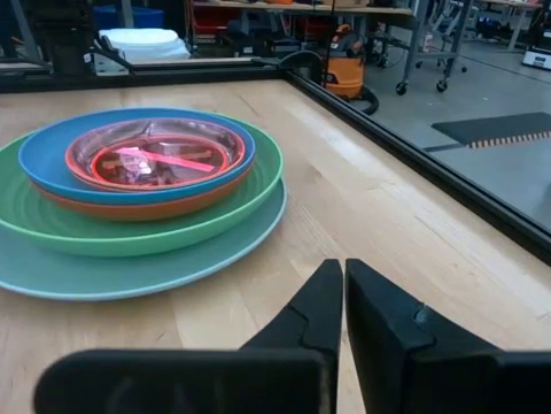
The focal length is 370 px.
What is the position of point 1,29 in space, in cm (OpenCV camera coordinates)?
(-150.5, -98.0, 216.7)

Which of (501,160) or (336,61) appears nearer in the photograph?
(501,160)

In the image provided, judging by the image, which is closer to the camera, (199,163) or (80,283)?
(80,283)

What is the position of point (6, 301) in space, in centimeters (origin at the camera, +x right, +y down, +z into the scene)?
(-17.3, 6.1, 25.2)

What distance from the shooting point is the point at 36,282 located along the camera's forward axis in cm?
24.7

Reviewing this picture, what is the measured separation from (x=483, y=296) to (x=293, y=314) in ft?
0.805

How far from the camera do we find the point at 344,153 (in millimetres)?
457

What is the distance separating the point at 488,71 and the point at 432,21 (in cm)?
126.7

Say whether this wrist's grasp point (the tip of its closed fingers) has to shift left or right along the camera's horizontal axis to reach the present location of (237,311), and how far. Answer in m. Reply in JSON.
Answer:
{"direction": "left", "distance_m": 0.044}

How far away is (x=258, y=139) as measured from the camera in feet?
1.258

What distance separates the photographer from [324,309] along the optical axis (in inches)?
2.82

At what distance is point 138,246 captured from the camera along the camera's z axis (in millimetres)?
246

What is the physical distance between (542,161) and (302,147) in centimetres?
250.9

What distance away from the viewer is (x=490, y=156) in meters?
2.316

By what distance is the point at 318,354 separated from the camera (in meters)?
0.035

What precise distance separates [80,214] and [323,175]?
23.6cm

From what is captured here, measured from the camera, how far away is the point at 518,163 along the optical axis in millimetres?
2249

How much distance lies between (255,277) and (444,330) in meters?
0.221

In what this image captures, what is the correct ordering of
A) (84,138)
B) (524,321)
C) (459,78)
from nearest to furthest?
1. (524,321)
2. (84,138)
3. (459,78)

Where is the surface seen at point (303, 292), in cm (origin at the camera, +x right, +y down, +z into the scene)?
(0.6, 1.9, 8.0)

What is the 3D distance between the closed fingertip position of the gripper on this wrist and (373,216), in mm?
251

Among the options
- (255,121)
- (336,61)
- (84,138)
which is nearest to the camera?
(84,138)

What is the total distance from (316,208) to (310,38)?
325.1 cm

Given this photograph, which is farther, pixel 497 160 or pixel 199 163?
pixel 497 160

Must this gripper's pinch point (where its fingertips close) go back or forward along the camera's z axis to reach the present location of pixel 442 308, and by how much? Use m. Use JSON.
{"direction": "forward", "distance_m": 0.143}

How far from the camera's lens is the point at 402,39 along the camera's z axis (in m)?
3.622

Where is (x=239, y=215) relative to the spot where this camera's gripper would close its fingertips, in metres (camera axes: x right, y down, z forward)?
(-0.045, -0.013, 0.169)
